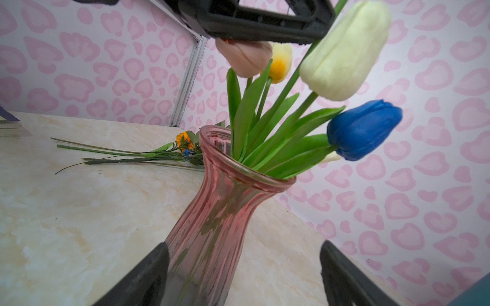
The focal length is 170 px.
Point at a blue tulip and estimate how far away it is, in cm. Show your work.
Position in the image: (364, 129)
Opposite edges: (353, 108), (378, 145)
Apparent size = sqrt((378 - 353)^2 + (145 - 108)^2) = 45 px
True size ≈ 2.8 cm
Depth = focal length * true size / apparent size = 170 * 2.8 / 45 = 10.6 cm
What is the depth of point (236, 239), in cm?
16.6
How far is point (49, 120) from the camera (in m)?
0.43
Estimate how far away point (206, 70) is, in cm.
78.2
